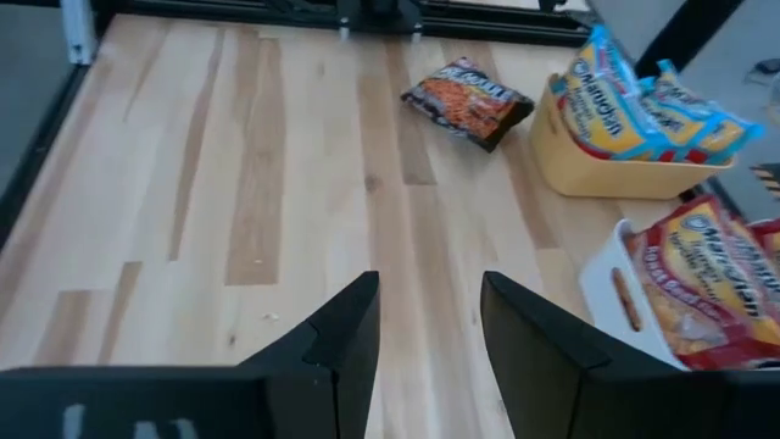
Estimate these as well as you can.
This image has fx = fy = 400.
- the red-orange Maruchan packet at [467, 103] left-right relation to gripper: right
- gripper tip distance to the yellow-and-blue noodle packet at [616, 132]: 14 in
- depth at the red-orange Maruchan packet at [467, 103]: 19 in
